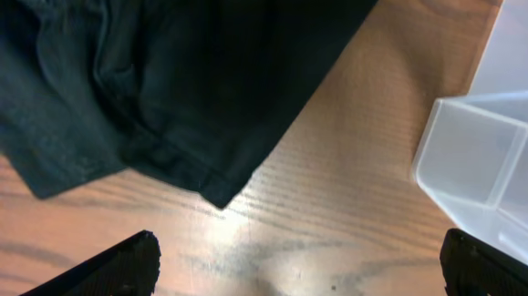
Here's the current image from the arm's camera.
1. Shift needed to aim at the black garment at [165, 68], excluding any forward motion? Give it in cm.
left: 6.5, up: 3.9
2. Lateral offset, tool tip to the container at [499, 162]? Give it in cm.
right: 16.0
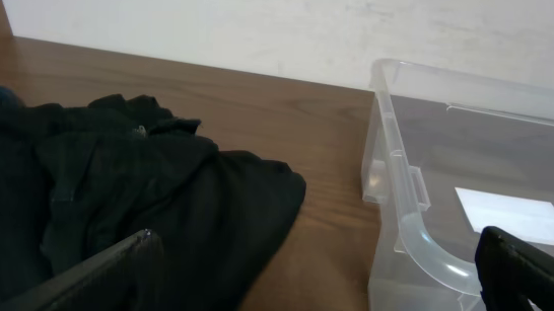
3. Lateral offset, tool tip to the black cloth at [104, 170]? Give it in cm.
left: 15.7
